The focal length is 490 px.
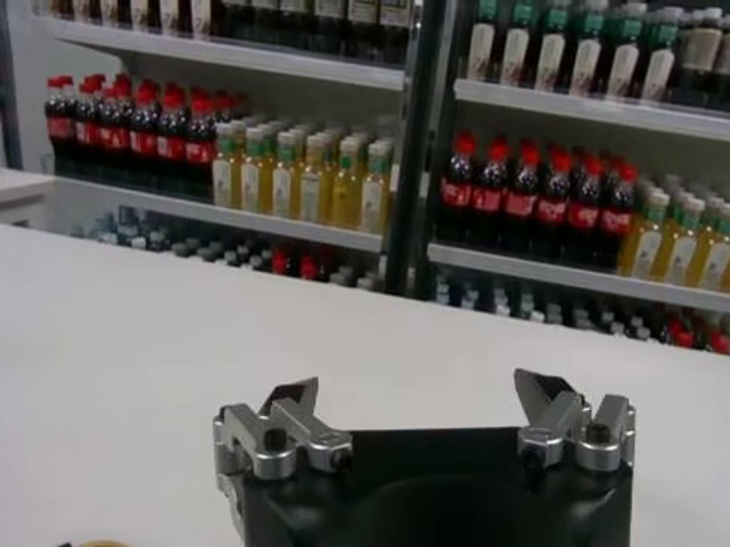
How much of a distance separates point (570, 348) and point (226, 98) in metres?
1.055

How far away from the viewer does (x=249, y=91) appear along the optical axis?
1.398 metres

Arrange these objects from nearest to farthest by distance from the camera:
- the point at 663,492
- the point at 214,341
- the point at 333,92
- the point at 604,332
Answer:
1. the point at 663,492
2. the point at 214,341
3. the point at 604,332
4. the point at 333,92

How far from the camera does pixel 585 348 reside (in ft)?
1.827

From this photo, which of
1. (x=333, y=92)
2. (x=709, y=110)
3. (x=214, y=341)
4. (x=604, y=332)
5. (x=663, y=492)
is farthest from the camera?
(x=333, y=92)

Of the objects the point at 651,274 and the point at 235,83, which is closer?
the point at 651,274

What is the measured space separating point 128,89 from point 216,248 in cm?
43.4

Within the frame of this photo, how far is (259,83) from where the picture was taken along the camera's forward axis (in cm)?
138.4

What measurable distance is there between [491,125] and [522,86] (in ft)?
0.912

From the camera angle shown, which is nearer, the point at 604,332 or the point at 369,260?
the point at 604,332

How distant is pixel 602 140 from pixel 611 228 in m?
0.356

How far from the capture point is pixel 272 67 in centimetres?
109.8

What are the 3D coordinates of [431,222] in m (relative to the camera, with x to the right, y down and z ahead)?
(0.152, -0.114, 1.099)

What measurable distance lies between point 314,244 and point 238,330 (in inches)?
32.83

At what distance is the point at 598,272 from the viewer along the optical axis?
3.419ft

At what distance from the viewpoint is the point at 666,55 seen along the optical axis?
3.050 ft

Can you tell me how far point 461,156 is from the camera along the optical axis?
1.053 m

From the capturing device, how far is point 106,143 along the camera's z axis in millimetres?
1225

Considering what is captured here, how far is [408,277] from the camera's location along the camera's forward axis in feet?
3.465

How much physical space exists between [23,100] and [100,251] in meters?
1.644

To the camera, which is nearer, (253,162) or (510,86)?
(510,86)

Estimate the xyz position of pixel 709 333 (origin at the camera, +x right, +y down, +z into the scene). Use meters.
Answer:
(0.821, 0.143, 1.098)

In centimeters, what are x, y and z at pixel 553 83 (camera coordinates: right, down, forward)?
(39.5, -39.6, 100.1)
